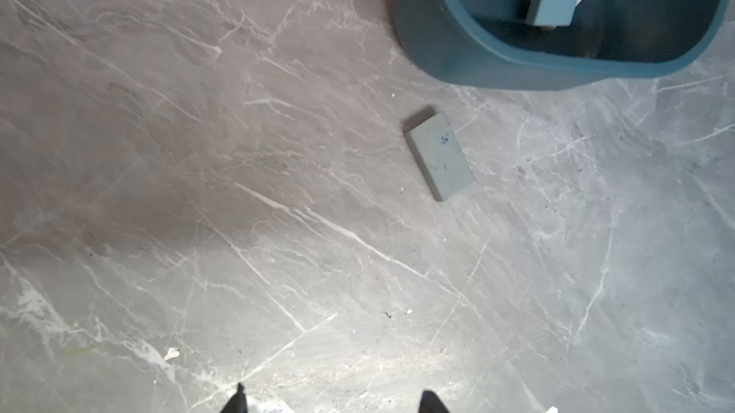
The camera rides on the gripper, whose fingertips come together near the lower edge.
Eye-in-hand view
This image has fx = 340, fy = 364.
Operator: Is the robot's tool lined up with the grey eraser located at (x=433, y=142), allowing 4 centimeters of error? Answer yes or no.
Robot: No
Operator: How far should I advance the hand so its fingertips are level with the grey eraser located at (x=433, y=142), in cm? Leave out the unit.
Robot: 13.2
Operator: Work out how the tool tip must move in its own frame to touch the teal storage box located at (x=646, y=24). (in cm) Leave out the unit. Positive means right and down and forward.
Robot: [17.8, -9.3, 15.9]
